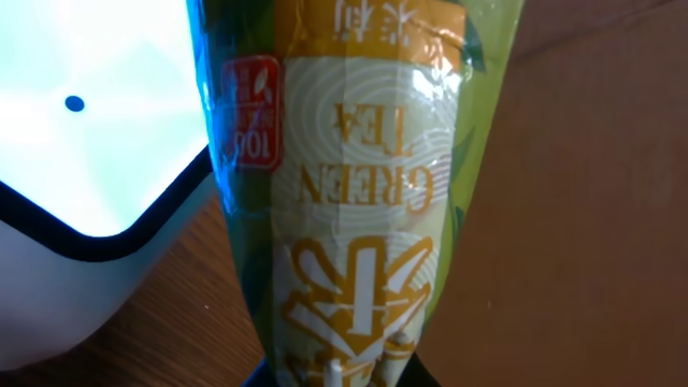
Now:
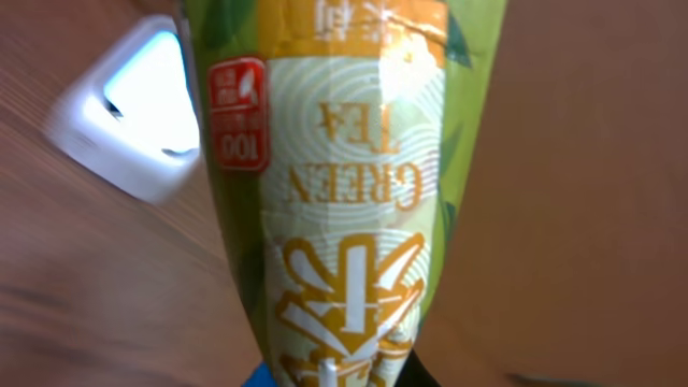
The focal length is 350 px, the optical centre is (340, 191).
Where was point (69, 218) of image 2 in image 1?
out of view
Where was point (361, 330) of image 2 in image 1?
moved
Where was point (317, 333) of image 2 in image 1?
moved
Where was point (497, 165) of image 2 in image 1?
[624, 254]
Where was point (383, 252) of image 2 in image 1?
moved
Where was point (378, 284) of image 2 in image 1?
moved
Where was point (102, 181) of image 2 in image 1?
out of view
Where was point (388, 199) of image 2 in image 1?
moved
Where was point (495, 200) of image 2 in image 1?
[595, 297]
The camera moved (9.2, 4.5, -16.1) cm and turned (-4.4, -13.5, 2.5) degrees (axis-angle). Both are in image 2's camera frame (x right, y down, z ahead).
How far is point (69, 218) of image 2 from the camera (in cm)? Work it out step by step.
Same point in image 1: out of view, so can't triangulate
Estimated depth ≈ 26.4 cm
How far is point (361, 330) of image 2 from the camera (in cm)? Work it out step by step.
Same point in image 1: it moved, so can't triangulate
Estimated depth ≈ 6.2 cm
